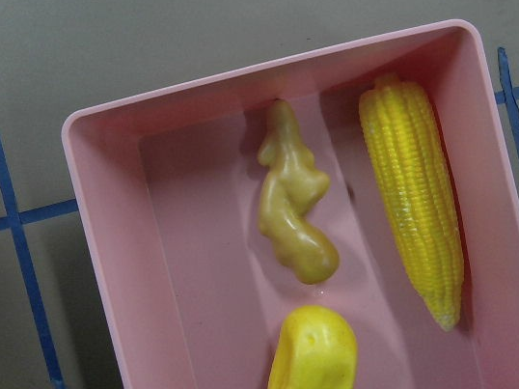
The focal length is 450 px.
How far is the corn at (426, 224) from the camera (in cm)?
32.4
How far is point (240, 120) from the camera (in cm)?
35.3
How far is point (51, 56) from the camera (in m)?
0.355
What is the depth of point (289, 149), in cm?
32.7
